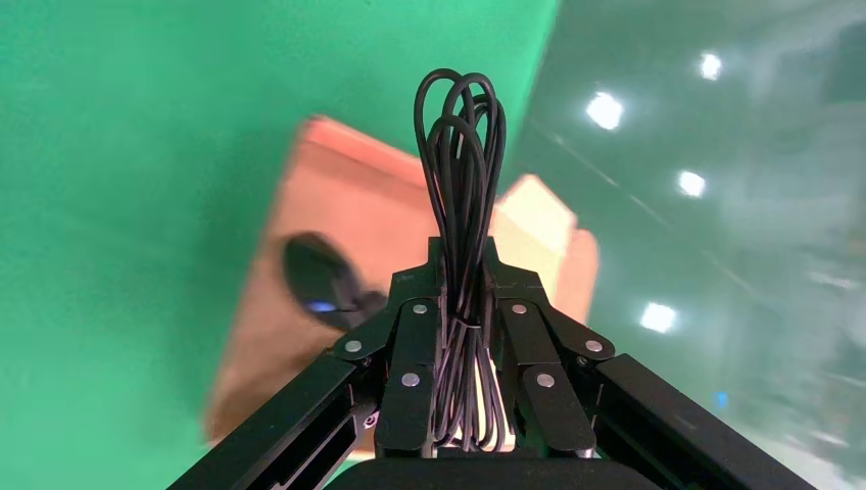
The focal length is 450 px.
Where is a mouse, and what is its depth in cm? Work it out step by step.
Position in the image: (323, 283)
Opposite edges: (302, 308), (348, 260)
Span in the image = √((348 - 302)² + (308 - 260)²) = 66 px
True span ≈ 5.2 cm
Distance = focal length · true span / span in the image = 450 · 5.2 / 66 = 35.5 cm
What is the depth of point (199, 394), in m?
0.313
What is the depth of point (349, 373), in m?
0.093
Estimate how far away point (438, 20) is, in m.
0.415
